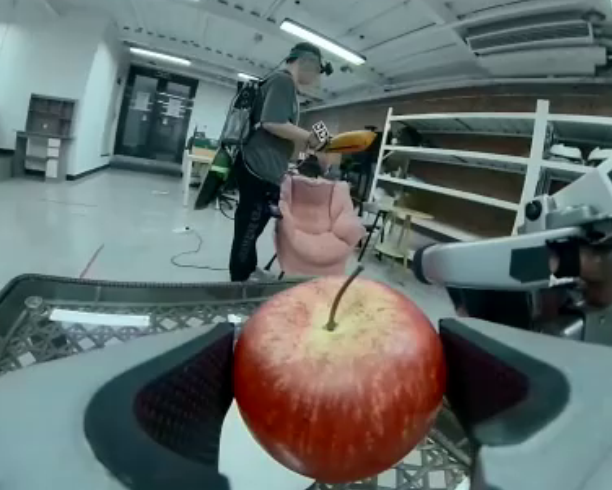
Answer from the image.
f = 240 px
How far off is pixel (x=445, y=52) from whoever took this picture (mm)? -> 2397 millimetres.
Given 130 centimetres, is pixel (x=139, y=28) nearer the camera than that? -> No.
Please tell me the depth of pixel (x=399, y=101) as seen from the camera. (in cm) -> 366.4 centimetres.
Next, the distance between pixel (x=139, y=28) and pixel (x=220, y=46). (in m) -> 1.712 metres.
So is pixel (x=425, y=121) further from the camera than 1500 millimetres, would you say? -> Yes.
